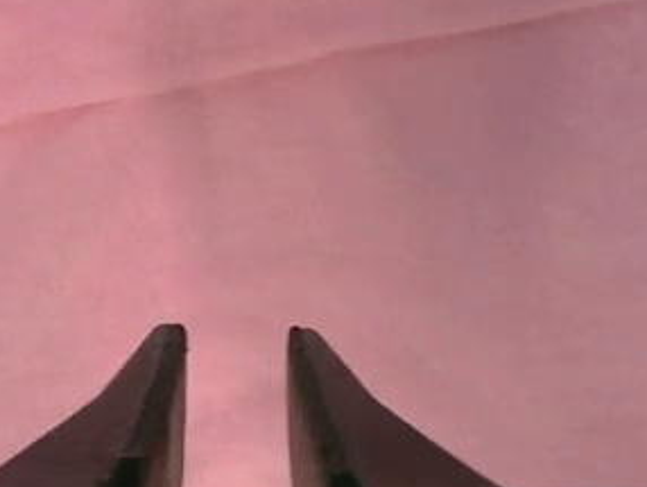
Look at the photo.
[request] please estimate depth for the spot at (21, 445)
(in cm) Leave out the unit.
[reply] 24.3
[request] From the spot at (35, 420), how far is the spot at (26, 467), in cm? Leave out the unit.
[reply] 16.4
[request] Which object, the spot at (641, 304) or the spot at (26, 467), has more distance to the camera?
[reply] spot at (641, 304)
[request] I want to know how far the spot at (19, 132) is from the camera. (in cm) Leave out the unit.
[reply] 21.9
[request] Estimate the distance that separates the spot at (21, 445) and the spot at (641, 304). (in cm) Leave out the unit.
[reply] 16.7
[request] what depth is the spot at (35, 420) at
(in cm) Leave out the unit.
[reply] 24.1
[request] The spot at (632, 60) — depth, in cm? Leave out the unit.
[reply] 19.7
